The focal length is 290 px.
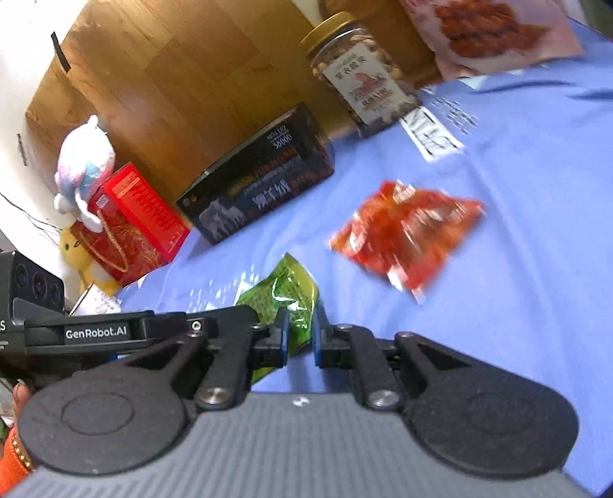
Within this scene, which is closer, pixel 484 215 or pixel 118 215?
pixel 484 215

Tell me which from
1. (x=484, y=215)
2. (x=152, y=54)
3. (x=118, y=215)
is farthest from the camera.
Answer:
(x=118, y=215)

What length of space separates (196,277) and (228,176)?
5.11 inches

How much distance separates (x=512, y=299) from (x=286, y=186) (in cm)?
25.9

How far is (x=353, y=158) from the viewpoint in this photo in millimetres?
303

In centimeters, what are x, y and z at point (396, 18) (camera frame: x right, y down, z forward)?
(12.7, -30.4, 27.0)

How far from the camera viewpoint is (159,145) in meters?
0.439

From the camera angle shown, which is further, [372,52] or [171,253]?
[171,253]

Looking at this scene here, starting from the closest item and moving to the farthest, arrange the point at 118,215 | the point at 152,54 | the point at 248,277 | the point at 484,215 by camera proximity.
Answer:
the point at 484,215 → the point at 248,277 → the point at 152,54 → the point at 118,215

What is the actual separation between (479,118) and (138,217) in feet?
1.652

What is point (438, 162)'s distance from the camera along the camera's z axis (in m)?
0.189

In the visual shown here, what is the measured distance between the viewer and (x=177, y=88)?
366 mm

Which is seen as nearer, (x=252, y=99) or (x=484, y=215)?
(x=484, y=215)

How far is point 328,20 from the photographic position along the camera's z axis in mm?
245

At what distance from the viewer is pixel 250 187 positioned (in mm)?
318

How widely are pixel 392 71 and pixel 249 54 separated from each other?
192 mm

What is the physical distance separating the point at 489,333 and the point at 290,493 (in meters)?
0.094

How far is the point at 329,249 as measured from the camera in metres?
0.202

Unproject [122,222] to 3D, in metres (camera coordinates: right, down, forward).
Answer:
(-0.308, -0.044, 0.425)

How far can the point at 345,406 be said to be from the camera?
56 millimetres

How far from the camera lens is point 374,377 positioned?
0.212 ft

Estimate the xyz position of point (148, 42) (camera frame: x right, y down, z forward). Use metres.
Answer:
(-0.236, -0.320, 0.310)

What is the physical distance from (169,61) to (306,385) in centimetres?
45.5
